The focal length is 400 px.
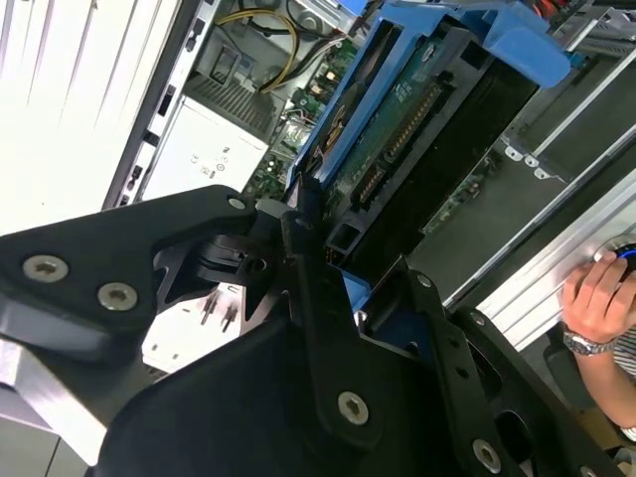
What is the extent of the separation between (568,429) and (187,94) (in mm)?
320

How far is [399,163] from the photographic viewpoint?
0.119 metres

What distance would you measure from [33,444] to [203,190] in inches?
59.49

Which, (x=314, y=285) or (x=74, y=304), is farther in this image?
(x=314, y=285)

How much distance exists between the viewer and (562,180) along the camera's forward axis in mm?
340

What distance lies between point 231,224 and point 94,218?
0.109 ft

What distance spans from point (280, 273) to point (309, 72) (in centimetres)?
38.6

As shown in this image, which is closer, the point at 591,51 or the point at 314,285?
the point at 314,285

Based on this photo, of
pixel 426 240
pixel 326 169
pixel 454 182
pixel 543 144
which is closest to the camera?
pixel 454 182

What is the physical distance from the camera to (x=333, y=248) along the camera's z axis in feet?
0.436

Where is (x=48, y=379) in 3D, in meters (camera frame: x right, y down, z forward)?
(-0.044, 0.024, 0.064)

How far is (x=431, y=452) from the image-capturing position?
72 mm

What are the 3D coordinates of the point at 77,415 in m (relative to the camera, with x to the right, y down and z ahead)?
(-0.039, 0.029, 0.063)

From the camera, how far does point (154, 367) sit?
73.5cm

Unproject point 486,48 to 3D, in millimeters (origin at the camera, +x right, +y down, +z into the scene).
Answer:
(42, -47, 97)

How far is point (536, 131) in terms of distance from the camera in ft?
1.479

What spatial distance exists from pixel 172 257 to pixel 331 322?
43 millimetres

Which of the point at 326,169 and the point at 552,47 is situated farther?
the point at 326,169

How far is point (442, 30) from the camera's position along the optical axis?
0.113 m

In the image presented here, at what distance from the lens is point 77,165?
524 mm

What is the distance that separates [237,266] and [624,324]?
2.139ft

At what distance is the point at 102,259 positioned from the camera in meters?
0.074

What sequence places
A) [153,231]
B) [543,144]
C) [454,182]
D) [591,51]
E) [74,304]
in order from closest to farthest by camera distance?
[74,304] → [153,231] → [454,182] → [543,144] → [591,51]
